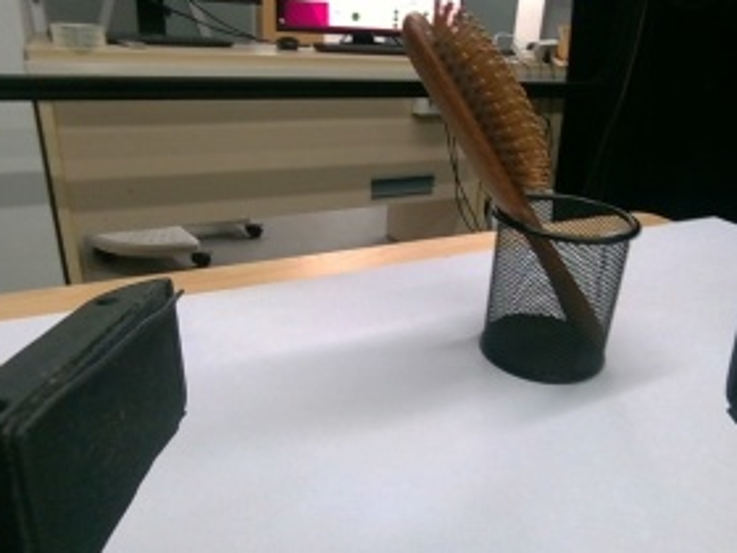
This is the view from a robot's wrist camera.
Query: Turning the image 90 degrees clockwise, in which half would the cup land, bottom or top?
Result: bottom
Query: Looking at a transparency of this image from the side where it reads correctly, is the cup to the left or right?
Result: right
